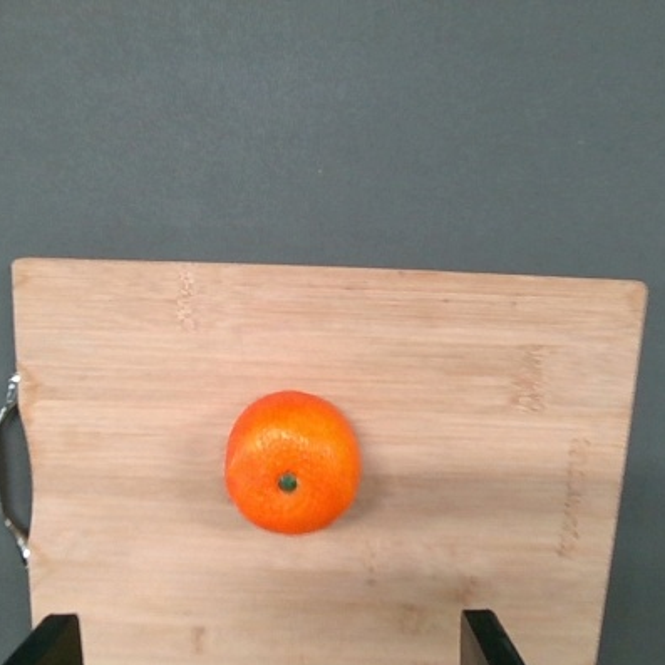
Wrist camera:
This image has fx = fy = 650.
(1) How wide does the orange measure in inches? Number only.
Solution: 2.5
(2) Between the board and the orange, what's closest to the camera?
Solution: orange
